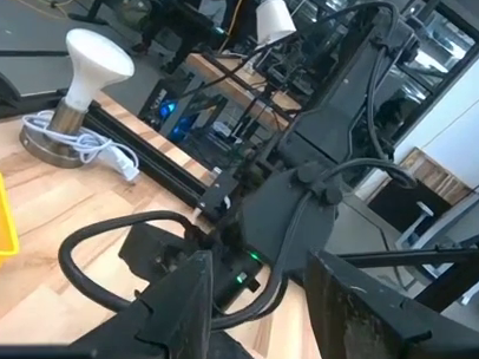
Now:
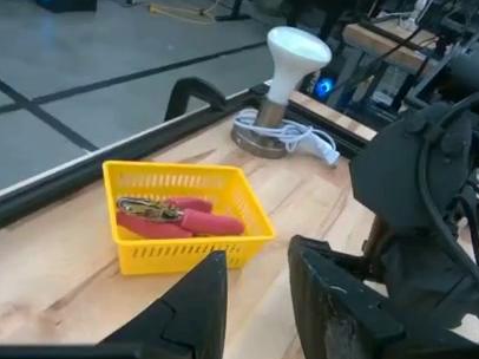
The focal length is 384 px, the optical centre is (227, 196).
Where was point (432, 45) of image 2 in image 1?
[261, 88]
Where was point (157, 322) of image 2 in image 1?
on the gripper
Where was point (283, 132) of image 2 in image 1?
[79, 141]
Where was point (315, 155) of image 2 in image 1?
[115, 169]
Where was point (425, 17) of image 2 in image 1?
[262, 64]
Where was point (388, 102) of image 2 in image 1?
[227, 133]
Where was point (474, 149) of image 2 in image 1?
moved
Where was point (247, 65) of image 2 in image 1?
hidden
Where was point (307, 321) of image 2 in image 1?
on the gripper
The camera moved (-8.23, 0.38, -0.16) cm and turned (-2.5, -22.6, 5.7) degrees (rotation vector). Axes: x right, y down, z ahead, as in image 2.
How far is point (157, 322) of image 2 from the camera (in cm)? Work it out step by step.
In image 1: it moves with the camera, so can't triangulate
Depth by eye: about 6.3 cm
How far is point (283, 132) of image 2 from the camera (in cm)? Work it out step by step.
In image 1: (79, 141)
Lens distortion: small
With the camera's turn undone = (79, 141) rotated by (2.5, 22.6, -5.7) degrees = (231, 135)
Parallax in x = 231 - 283 = -52 px
Pixels from centre = 231 - 227 = 4 px
Depth = (focal length * move right - pixels from centre * move ahead) / parallax = (384 * (-8.23) - 4 * (-0.16)) / (-52) = (-3160.32 - (-0.64)) / (-52) = -3159.68 / (-52) = 60.8 cm
